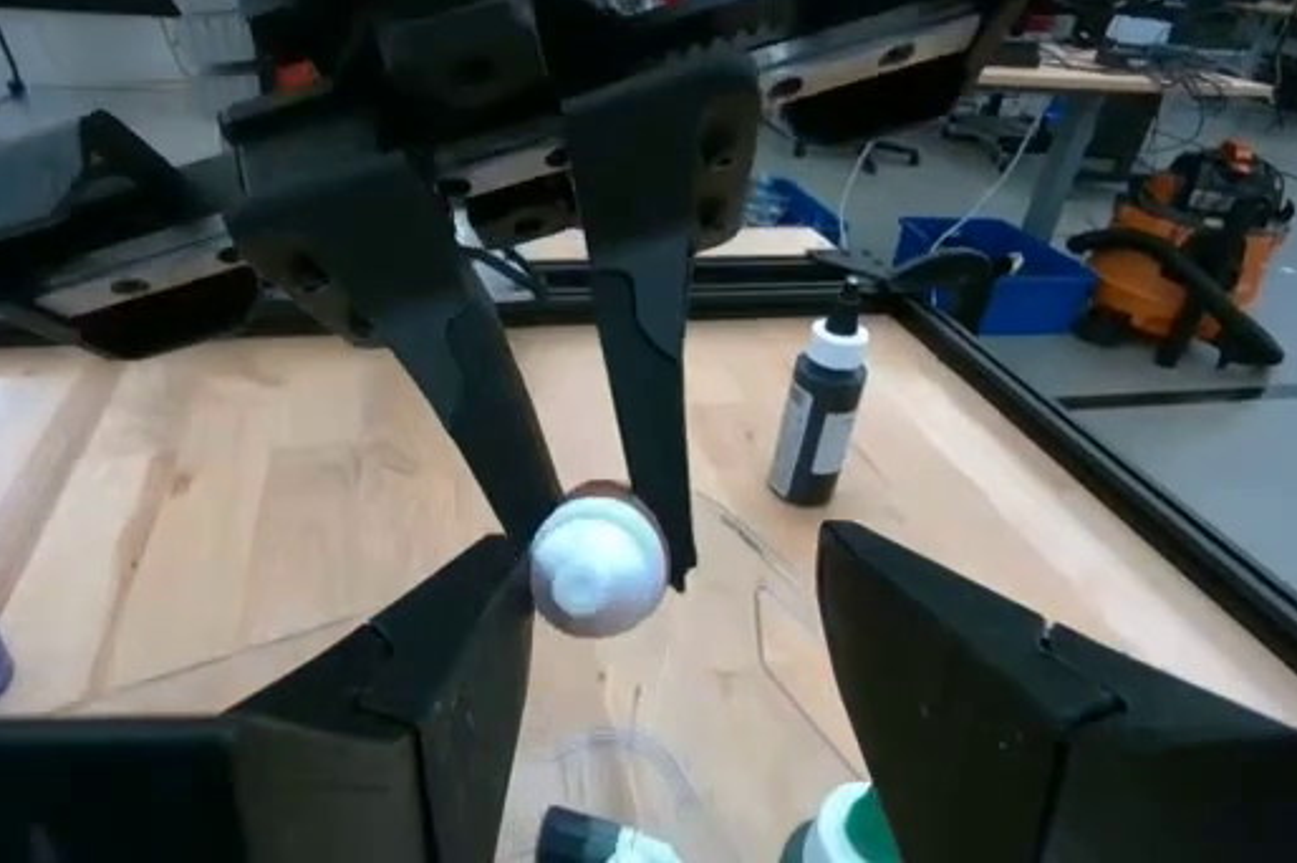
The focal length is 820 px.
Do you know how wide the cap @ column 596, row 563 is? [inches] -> 0.8 inches or so.
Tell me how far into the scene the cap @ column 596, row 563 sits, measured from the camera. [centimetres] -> It's about 10.4 centimetres away.
